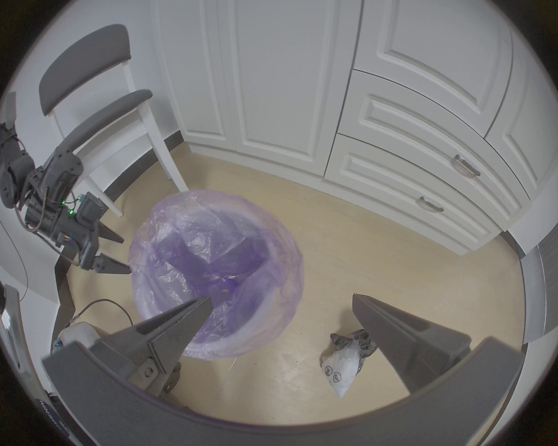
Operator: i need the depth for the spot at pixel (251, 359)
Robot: 11.7 in
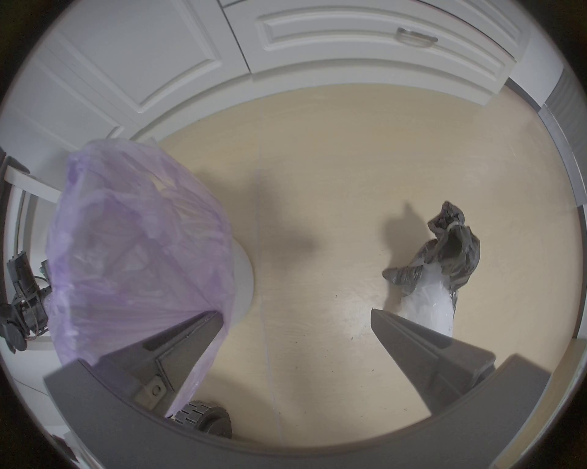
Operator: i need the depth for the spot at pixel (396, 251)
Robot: 8.9 in
